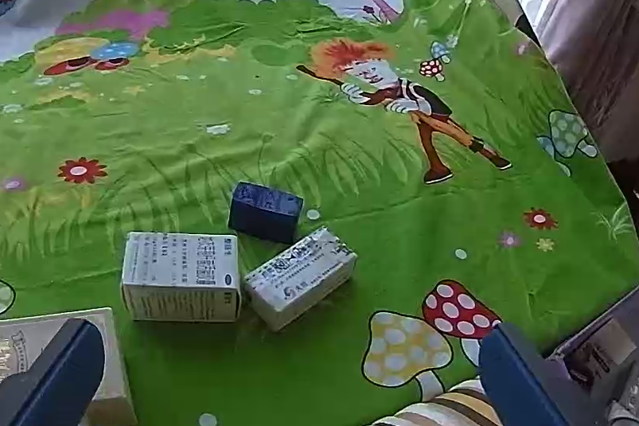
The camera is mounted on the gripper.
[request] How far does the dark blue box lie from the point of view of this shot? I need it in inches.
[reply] 13.4
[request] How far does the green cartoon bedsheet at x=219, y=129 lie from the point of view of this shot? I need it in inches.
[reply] 17.3
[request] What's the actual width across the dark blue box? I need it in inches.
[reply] 1.9
